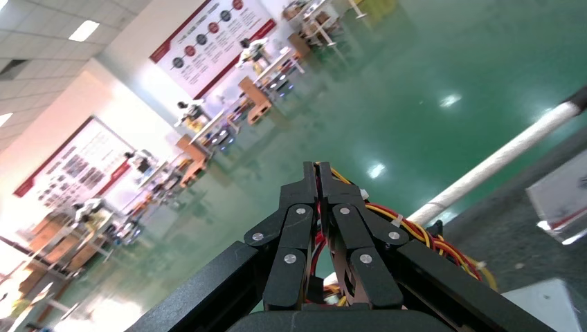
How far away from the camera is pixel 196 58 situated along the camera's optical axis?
747.5 centimetres

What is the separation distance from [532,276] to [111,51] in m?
8.511

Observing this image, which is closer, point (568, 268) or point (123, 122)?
point (568, 268)

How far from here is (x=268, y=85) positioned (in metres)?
7.609

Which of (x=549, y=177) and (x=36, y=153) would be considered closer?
(x=549, y=177)

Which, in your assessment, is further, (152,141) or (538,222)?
(152,141)

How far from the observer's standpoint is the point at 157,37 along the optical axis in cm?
716.2

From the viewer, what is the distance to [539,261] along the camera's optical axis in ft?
1.328

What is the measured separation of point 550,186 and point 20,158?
896.3 cm

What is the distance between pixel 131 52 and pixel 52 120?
7.668ft

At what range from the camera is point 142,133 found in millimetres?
7367

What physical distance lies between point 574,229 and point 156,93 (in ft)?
26.808

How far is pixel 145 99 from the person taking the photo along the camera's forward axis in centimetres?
732.1

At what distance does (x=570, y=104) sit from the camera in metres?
0.476

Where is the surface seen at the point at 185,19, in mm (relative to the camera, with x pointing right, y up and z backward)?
(-2673, 3620, -7253)

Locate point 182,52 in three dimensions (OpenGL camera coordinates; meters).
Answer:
(-2.773, 2.867, -7.354)

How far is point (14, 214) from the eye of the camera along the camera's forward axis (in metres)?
6.671

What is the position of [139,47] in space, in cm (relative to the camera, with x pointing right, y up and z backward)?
(-369.9, 288.9, -709.6)

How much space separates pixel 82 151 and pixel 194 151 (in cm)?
250.6

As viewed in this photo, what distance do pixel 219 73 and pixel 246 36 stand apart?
117.4 cm

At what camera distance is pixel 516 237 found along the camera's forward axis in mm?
447
